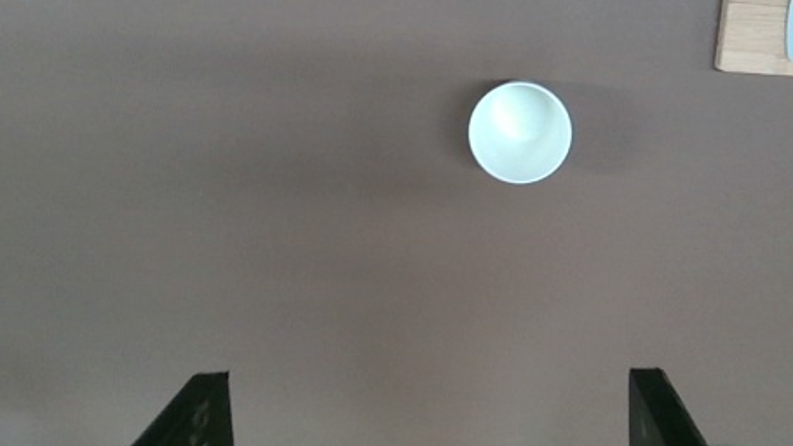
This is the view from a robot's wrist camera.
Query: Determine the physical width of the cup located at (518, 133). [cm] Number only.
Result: 7.8
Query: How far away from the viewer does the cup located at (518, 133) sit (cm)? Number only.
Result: 54.0
